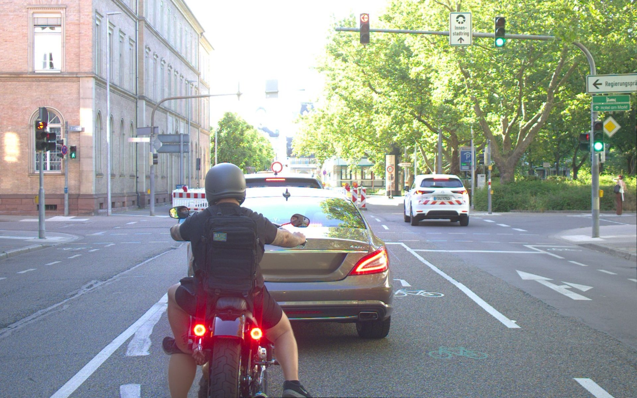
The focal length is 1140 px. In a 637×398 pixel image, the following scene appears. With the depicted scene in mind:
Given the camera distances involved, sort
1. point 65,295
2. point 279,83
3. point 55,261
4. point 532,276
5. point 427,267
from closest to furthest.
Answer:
point 65,295 < point 532,276 < point 427,267 < point 55,261 < point 279,83

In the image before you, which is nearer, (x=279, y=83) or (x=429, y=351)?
(x=429, y=351)

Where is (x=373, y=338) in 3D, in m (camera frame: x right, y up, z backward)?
(0.51, -1.28, -10.18)

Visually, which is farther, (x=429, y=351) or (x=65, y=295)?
(x=65, y=295)

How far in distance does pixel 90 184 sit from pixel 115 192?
9.90ft

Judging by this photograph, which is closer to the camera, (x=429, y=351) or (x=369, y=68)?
(x=429, y=351)

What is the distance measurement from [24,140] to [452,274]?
33563mm

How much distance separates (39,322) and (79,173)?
36.4 metres

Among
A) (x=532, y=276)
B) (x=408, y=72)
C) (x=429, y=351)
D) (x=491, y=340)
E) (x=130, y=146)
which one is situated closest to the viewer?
(x=429, y=351)

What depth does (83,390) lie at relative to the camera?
27.3 feet

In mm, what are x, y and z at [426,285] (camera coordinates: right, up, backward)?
(1589, -1296, -16449)

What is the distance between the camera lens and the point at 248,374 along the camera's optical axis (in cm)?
675

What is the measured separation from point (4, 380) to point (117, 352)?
1.49m

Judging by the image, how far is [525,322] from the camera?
1228 centimetres

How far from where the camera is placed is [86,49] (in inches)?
1902

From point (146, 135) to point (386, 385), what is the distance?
5304 centimetres

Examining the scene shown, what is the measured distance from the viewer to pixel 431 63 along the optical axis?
59.9m

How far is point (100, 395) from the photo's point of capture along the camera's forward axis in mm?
8171

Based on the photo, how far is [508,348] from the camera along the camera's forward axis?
410 inches

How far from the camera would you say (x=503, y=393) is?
8240mm

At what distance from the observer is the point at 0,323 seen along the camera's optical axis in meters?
12.5

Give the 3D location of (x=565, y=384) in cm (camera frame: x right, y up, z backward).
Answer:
(189, -143, -862)

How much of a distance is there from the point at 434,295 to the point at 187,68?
2435 inches
